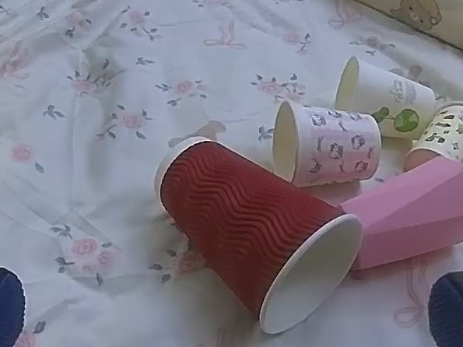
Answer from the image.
If the camera photo were rotated 360 degrees, which side of the red cup @ (x=275, y=243) would the patterned cup @ (x=461, y=134) appear on: right or left?
Options: right | left

right

Would a coin placed midway between the red cup @ (x=275, y=243) and the patterned cup @ (x=461, y=134) be on the left of the patterned cup @ (x=461, y=134) in the photo?
Options: yes | no

yes

A graduated filter darkens the photo progressively toward its top edge. Which of the red cup @ (x=275, y=243) or the patterned cup @ (x=461, y=134) gets darkened more?
Options: the patterned cup | the red cup

the patterned cup

